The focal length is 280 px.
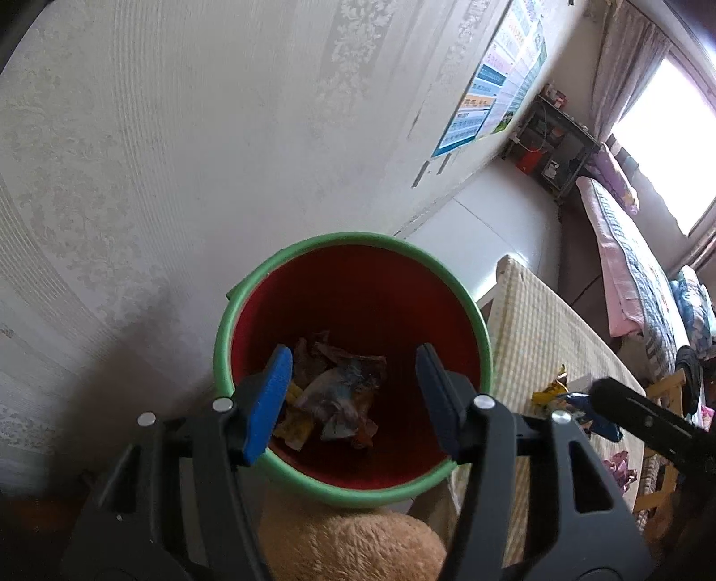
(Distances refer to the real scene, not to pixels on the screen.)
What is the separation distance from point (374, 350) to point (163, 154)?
35.7 cm

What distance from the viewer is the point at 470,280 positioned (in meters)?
1.00

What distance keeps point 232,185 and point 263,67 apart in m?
0.11

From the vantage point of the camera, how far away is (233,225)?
0.26m

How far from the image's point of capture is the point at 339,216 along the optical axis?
457 mm

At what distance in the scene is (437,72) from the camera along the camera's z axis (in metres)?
0.33

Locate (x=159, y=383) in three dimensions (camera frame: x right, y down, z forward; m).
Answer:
(-0.292, 0.151, 0.310)

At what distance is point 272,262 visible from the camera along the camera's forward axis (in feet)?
0.76

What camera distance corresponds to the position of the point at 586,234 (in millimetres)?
1073

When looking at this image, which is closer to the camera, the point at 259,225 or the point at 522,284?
the point at 259,225

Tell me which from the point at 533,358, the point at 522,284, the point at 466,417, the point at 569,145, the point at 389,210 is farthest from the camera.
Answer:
the point at 569,145

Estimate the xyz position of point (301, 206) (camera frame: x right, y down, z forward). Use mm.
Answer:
(-71, -97, 342)

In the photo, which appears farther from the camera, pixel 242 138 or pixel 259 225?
pixel 259 225

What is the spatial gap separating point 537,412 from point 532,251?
1.31 meters

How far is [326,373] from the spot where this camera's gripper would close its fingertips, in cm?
24.1

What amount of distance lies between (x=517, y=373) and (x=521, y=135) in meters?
2.45

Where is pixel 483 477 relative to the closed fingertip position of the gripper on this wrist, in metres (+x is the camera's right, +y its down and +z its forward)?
(0.029, 0.010, -0.085)

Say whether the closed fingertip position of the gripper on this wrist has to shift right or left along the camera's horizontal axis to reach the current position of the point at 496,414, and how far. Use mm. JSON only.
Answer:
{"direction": "right", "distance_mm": 41}

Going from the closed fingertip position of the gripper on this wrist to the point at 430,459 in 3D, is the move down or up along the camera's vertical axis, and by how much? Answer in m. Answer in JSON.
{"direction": "down", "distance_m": 0.120}

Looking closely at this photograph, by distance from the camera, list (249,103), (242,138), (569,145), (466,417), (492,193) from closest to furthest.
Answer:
(466,417) → (249,103) → (242,138) → (492,193) → (569,145)

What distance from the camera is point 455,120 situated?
1.819 ft

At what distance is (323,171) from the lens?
32.3cm

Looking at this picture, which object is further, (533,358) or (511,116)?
(511,116)

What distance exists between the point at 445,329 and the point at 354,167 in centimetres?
25.6

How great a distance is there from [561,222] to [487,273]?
4.004 feet

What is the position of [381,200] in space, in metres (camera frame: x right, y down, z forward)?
(0.054, -0.172, 0.569)

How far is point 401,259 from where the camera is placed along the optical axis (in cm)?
28.1
